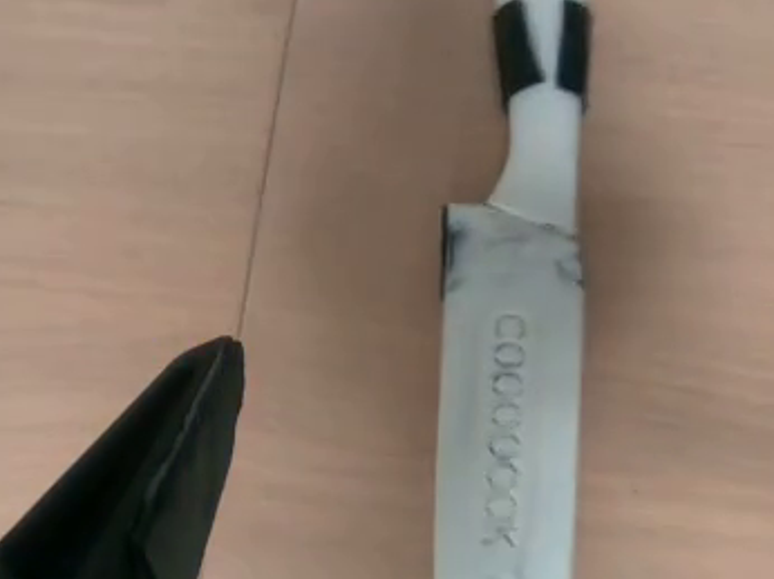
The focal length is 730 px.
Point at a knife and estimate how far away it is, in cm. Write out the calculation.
Location: (508, 448)
Edges: (440, 362), (579, 366)
Apparent span = √((579 - 440)² + (366 - 362)²) = 139 px
Physical span ≈ 3.8 cm
Depth = focal length × physical span / apparent span = 730 × 3.8 / 139 = 20.0 cm
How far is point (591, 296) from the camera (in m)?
0.217
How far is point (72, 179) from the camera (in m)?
0.214
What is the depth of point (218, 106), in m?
0.218
